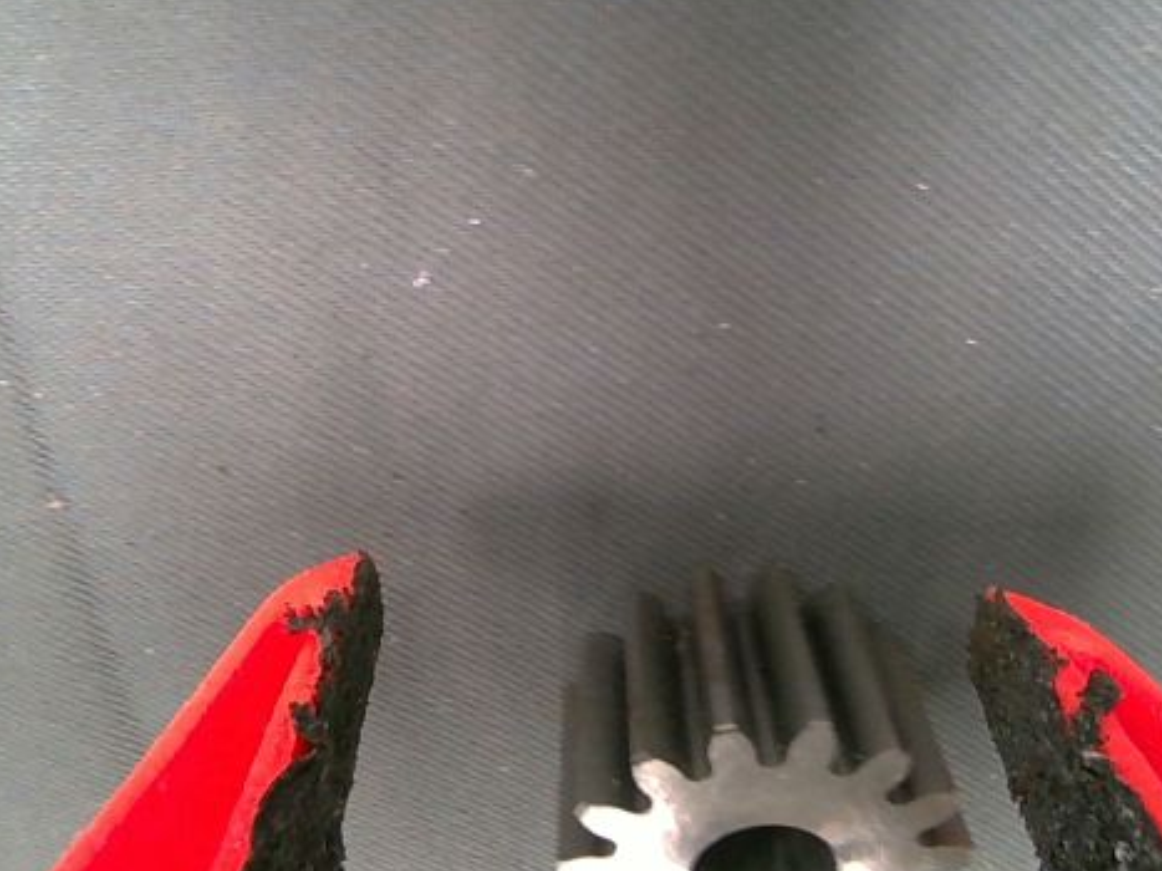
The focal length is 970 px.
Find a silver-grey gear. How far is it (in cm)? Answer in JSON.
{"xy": [762, 805], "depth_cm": 9.0}
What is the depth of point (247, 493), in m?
0.10
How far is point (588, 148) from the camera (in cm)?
8.9
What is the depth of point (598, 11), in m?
0.08
